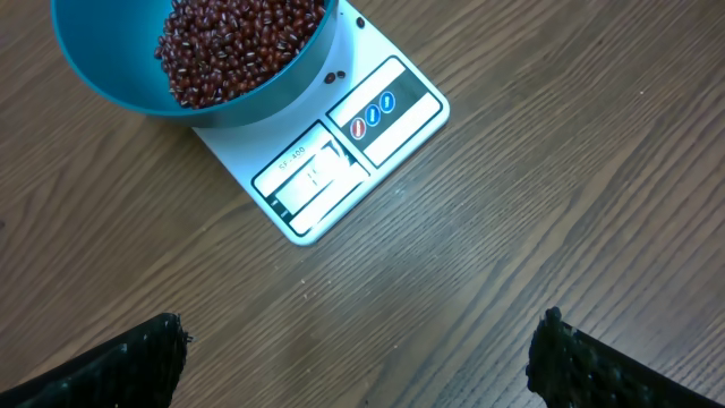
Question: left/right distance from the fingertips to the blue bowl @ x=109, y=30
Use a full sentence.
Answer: To be in line with the blue bowl, the fingertips should slide 6.4 inches to the left.

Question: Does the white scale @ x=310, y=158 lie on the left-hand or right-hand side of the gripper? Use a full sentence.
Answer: To grasp the white scale, the jaws have to slide left.

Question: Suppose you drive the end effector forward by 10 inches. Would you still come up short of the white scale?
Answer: No

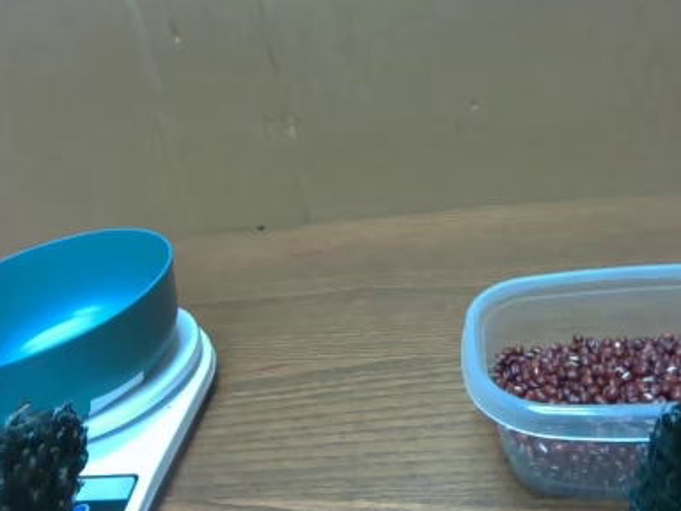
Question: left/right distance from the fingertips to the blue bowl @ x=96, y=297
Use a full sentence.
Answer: To be in line with the blue bowl, the fingertips should slide 8.3 inches to the left.

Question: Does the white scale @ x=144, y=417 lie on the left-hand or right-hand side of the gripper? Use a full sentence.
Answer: To grasp the white scale, the jaws have to slide left.

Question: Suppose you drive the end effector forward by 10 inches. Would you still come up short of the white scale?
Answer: No

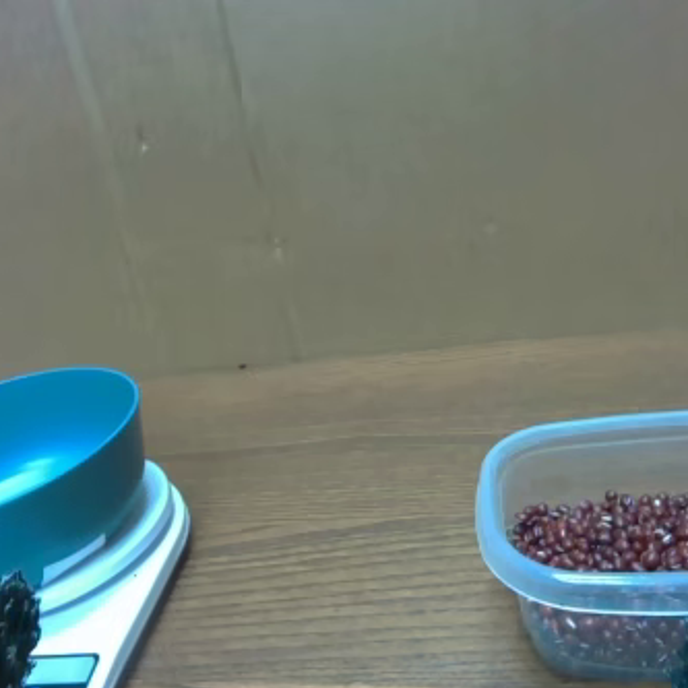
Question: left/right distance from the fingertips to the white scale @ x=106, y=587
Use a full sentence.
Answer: To be in line with the white scale, the fingertips should slide 5.6 inches to the left.

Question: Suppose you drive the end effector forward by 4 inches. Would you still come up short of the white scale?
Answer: Yes

